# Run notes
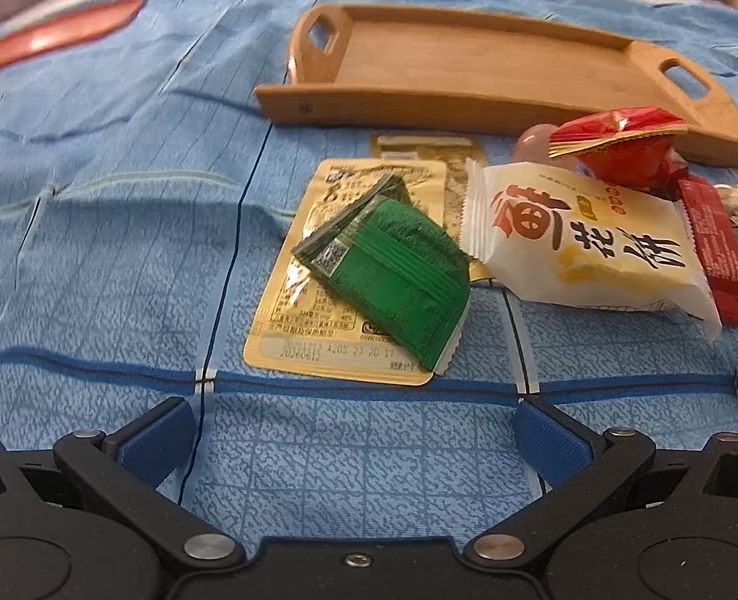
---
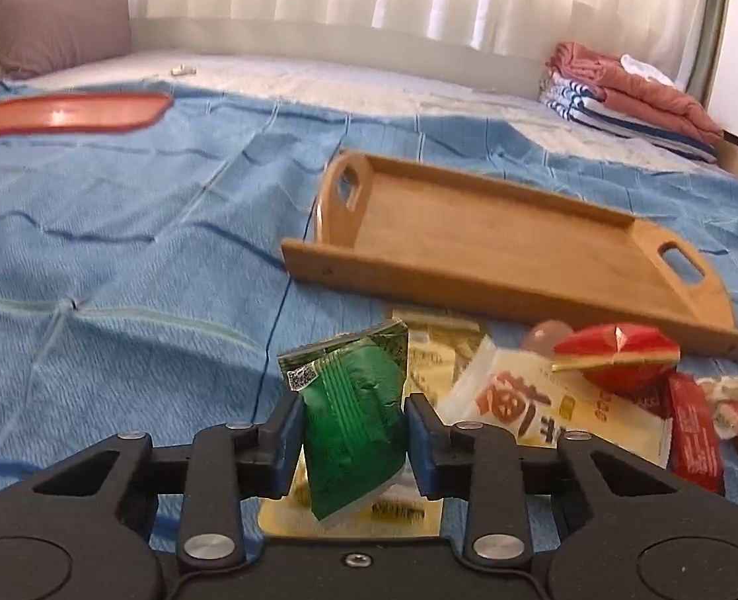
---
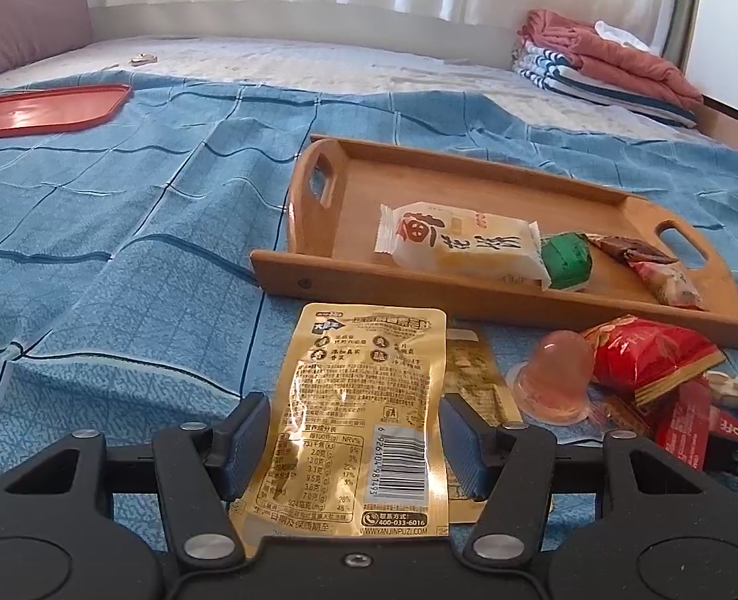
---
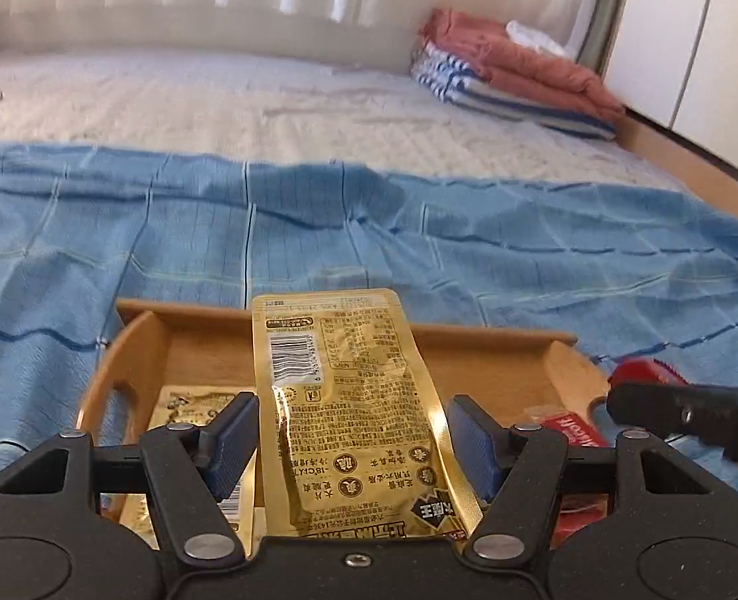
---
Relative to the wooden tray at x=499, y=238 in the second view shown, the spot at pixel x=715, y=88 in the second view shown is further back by 35.5 inches.
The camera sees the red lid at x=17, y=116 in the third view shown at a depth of 21.2 inches.
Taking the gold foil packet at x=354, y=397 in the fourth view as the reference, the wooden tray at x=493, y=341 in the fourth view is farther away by 8.9 inches.
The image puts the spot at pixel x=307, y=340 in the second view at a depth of 10.2 inches.
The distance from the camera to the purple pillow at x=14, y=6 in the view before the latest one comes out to 35.6 inches.
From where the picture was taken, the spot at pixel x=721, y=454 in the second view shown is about 8.4 inches away.
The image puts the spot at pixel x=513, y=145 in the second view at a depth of 27.3 inches.
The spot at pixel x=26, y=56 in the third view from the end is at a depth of 38.2 inches.
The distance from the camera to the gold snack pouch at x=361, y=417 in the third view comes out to 6.2 inches.
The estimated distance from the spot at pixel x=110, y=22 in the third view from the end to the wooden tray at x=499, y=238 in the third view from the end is 60.9 inches.
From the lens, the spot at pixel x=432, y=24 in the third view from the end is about 57.8 inches away.
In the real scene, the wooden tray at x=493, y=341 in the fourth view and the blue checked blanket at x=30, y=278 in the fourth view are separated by 14.9 inches, point to point.
